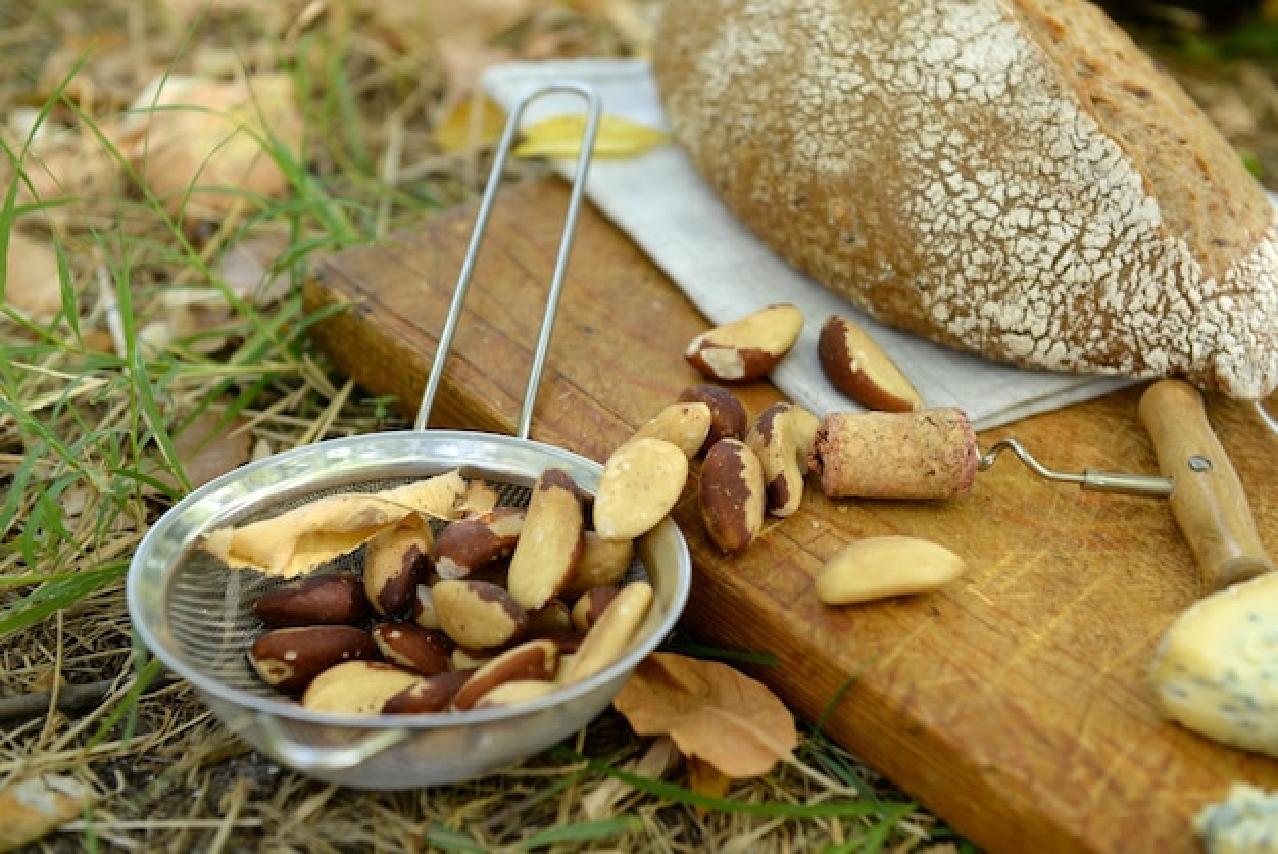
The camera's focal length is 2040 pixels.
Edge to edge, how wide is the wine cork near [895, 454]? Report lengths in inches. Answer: about 0.9 inches
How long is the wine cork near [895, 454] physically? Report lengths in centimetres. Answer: about 4.6 centimetres
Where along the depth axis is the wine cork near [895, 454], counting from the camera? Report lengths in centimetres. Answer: about 55.5 centimetres
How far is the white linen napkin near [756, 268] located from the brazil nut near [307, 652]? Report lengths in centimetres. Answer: about 23.3 centimetres
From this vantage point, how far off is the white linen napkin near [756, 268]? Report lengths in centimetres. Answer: about 67.2 centimetres
